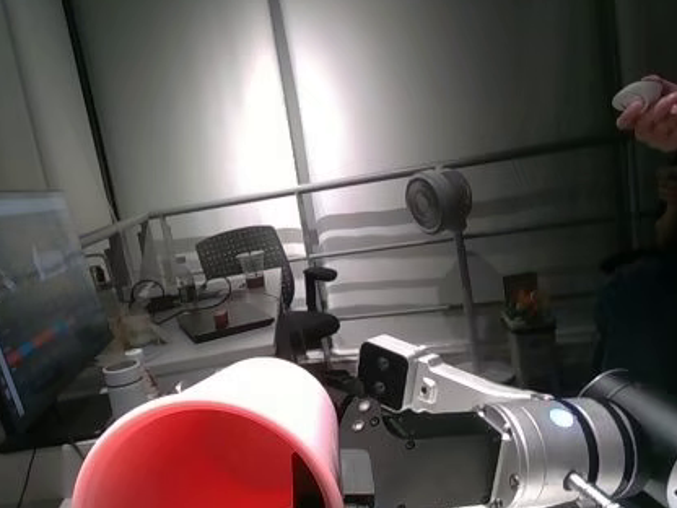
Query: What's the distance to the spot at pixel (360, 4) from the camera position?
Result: ~3.07 meters
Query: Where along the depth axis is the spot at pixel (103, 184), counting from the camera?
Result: ~3.29 meters
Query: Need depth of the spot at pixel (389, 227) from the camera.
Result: ~3.26 meters
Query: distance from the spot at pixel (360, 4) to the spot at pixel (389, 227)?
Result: ~1.07 meters
